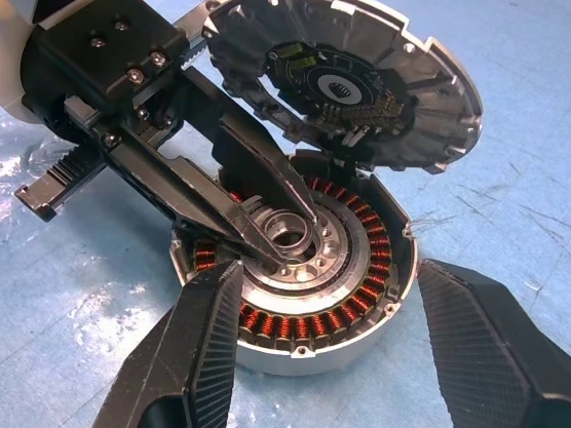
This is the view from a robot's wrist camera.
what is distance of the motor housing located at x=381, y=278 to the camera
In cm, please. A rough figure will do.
15 centimetres

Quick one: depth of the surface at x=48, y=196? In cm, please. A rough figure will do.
14 centimetres

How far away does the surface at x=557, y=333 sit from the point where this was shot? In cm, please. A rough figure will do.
18 centimetres

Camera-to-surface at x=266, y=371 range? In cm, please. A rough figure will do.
15 centimetres

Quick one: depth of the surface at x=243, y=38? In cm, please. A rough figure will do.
13 centimetres

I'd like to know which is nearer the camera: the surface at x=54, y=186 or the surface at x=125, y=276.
The surface at x=54, y=186

